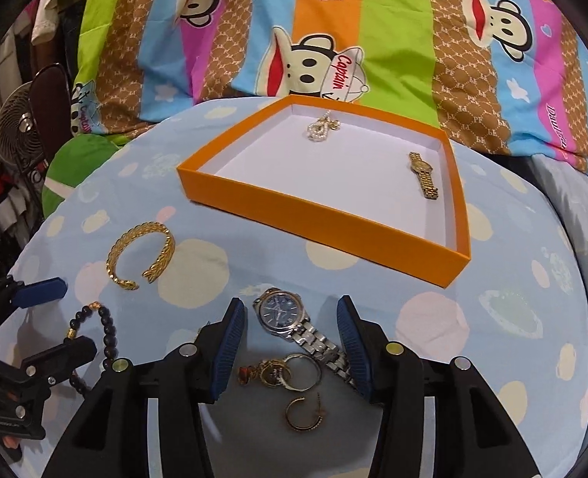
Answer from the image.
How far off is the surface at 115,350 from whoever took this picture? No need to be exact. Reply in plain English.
Depth: 10 centimetres.
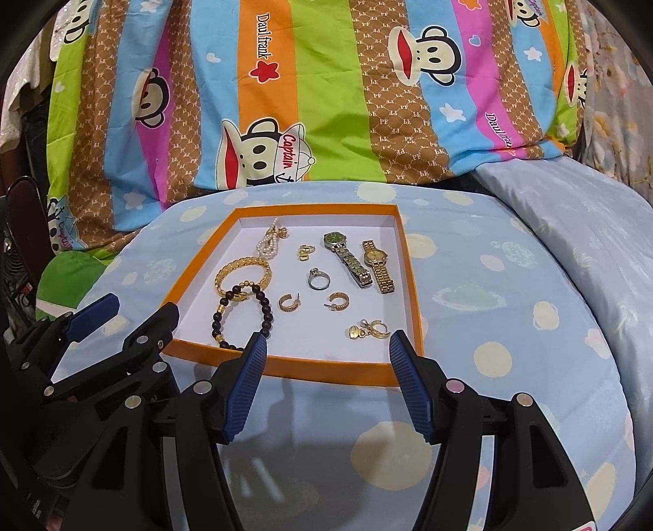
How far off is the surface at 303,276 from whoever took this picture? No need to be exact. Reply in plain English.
Depth: 25 centimetres.
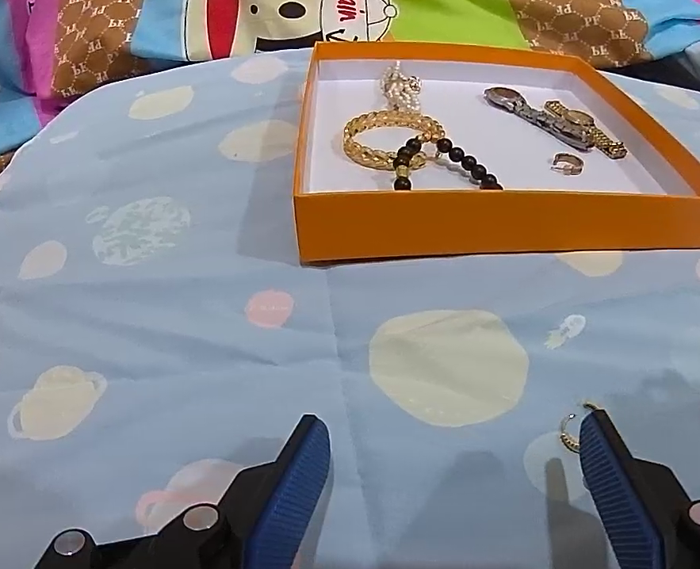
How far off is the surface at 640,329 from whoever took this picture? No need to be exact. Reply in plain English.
Depth: 17 centimetres.
